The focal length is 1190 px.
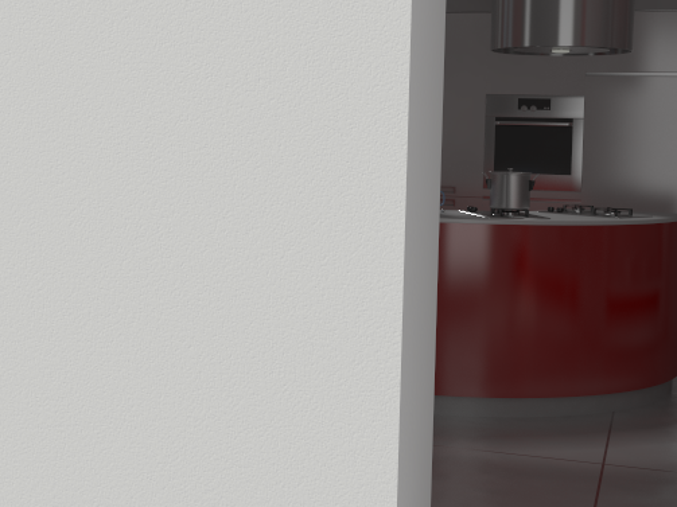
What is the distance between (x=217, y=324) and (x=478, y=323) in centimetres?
347

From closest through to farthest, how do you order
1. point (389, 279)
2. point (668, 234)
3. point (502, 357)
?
point (389, 279) < point (502, 357) < point (668, 234)

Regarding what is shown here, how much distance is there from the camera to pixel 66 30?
1.99 meters

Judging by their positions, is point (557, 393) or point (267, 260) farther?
point (557, 393)

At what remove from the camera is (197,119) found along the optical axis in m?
1.94

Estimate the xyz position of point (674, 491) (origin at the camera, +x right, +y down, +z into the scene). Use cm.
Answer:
(118, 84, 440)

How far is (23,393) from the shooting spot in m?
2.07

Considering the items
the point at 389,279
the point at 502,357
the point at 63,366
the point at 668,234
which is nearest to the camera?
the point at 389,279

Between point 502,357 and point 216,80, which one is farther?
point 502,357

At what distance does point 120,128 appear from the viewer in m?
1.98

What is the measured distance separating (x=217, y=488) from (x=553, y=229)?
11.8 ft

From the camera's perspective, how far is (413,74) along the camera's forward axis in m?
1.88

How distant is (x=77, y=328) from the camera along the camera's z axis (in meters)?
2.03

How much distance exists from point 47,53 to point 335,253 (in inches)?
24.0

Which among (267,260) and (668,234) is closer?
(267,260)

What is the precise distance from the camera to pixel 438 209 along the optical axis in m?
2.14

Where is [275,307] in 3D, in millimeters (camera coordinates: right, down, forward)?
(-103, 87, 1936)

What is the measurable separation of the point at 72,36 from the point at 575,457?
131 inches

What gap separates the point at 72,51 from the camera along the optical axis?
1992mm

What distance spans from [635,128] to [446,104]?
3.81ft

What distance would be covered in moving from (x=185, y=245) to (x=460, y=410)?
11.8ft

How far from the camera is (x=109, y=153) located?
1.99 meters

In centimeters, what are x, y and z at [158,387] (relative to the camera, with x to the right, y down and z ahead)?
(-30, 23, 200)
